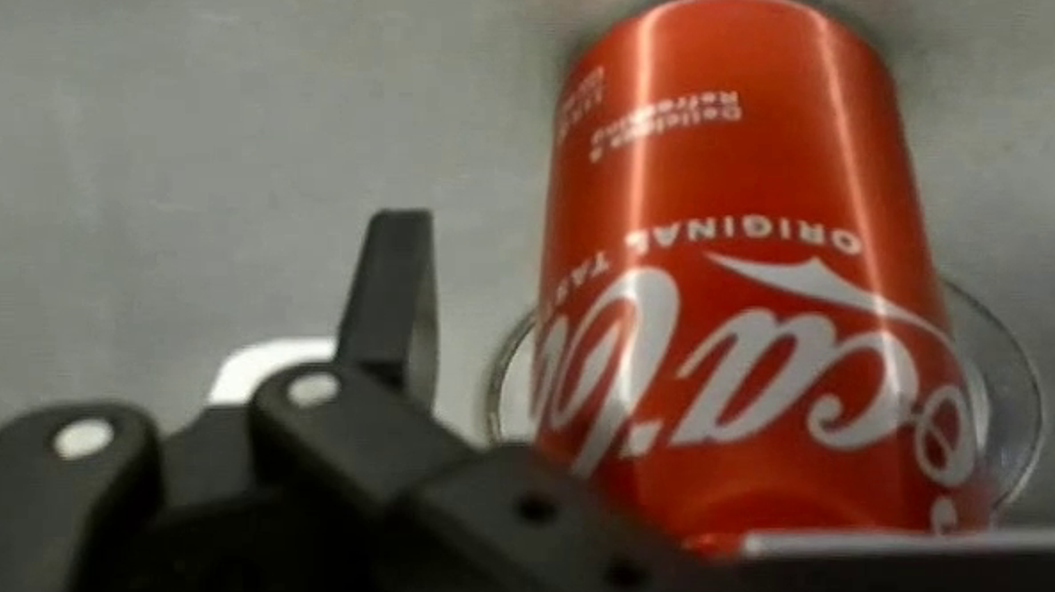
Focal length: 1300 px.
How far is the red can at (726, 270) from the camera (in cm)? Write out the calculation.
True size: about 5.2 cm
Edges: (539, 286), (929, 253)
Size in the image = sqrt((929 - 539)^2 + (286 - 253)^2) = 391 px
Distance from the camera = focal length * true size / size in the image = 1300 * 5.2 / 391 = 17.3 cm
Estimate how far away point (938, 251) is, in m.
0.236
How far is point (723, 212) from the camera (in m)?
0.164
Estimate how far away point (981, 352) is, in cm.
25.3
